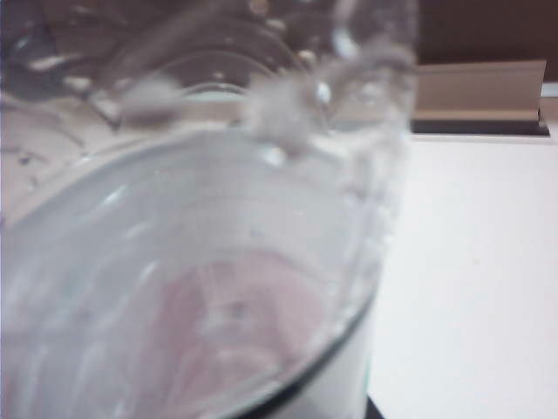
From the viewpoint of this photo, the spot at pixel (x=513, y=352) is seven inches away.
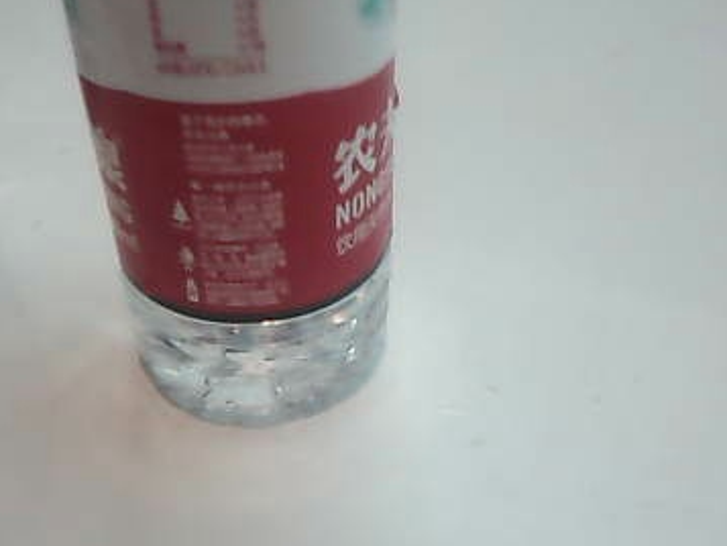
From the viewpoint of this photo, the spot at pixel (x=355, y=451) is eight inches away.
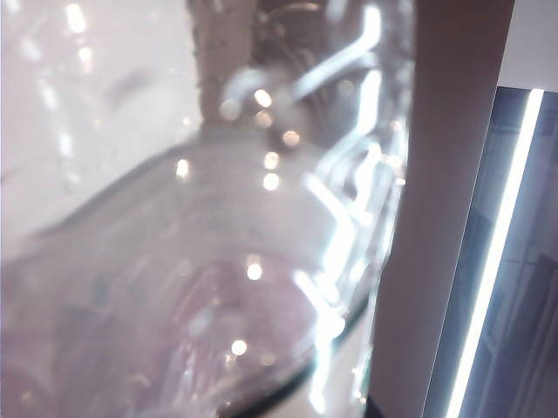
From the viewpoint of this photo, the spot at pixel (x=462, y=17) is sixteen inches away.
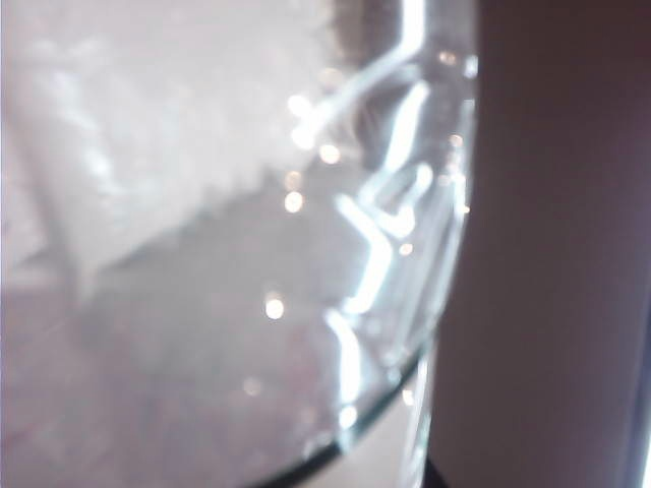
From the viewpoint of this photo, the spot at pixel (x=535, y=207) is sixteen inches away.
